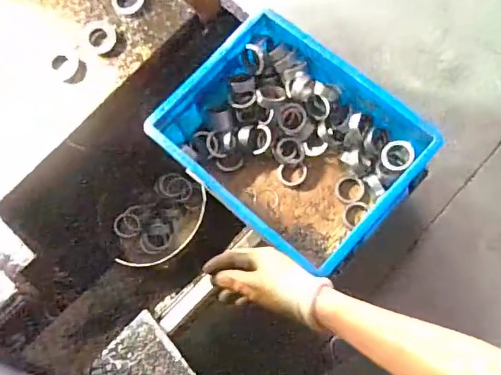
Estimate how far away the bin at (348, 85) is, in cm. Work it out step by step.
Opposite edges: (202, 63), (388, 217)
Actual size ≈ 36.5 cm
Size in pixels = √((388 − 202)² + (217 − 63)²) = 241 px
Focal length ≈ 480 px
Distance = focal length × actual size / size in pixels = 480 × 36.5 / 241 = 72.7 cm
